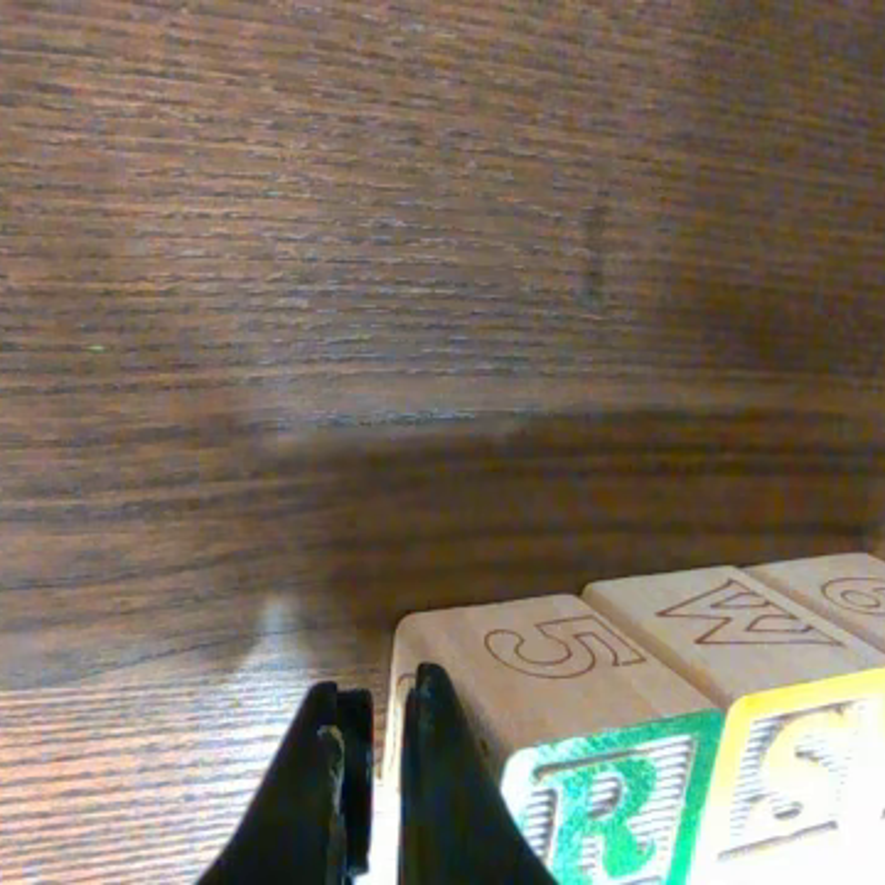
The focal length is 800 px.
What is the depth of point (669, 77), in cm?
10.4
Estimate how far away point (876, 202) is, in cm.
12.1
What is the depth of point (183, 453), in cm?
9.6
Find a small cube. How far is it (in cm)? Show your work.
Location: (593, 726)
Edges: (396, 641), (696, 813)
Apparent size = sqrt((696 - 396)^2 + (813 - 641)^2) = 346 px
Actual size: about 4.2 cm
Depth = focal length * actual size / apparent size = 800 * 4.2 / 346 = 9.7 cm
